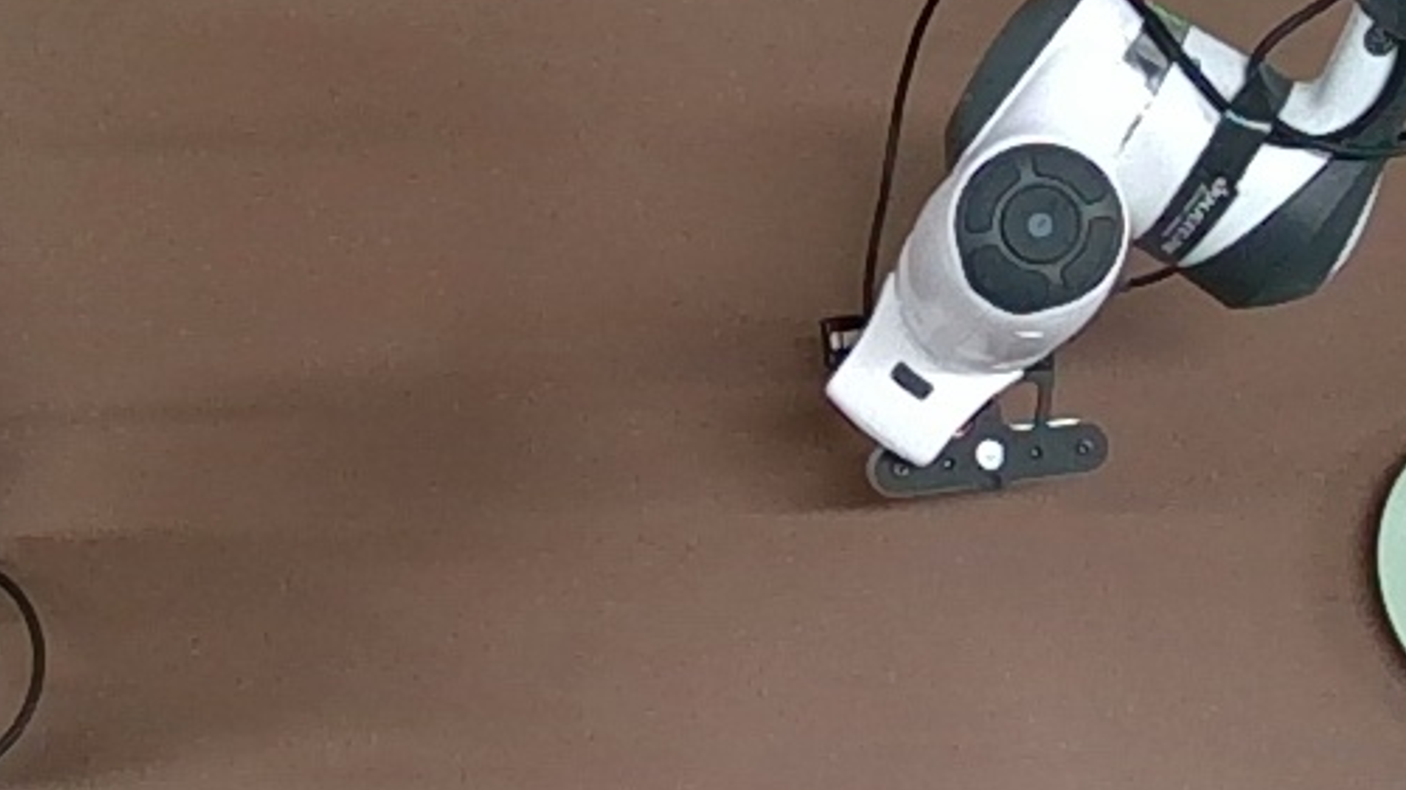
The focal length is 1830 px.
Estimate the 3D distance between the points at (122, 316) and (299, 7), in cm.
23.6
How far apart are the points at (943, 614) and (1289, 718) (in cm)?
20.3
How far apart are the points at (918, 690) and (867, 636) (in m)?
0.042
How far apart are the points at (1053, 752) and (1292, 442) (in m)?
0.240
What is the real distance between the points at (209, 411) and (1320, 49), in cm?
74.1
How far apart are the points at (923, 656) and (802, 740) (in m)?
0.086
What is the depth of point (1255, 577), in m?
1.073
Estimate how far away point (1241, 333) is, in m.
1.123
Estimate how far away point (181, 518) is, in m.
1.084
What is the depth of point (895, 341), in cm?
88.7
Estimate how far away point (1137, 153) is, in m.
0.790
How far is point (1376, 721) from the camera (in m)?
1.045
